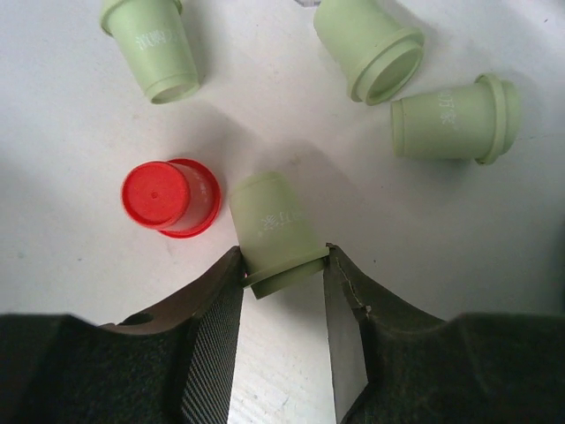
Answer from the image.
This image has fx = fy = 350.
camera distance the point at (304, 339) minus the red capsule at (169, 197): 3.7 cm.
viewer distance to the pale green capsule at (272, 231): 13.0 cm.
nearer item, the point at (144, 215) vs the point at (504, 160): The point at (144, 215).
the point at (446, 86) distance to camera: 15.8 cm.
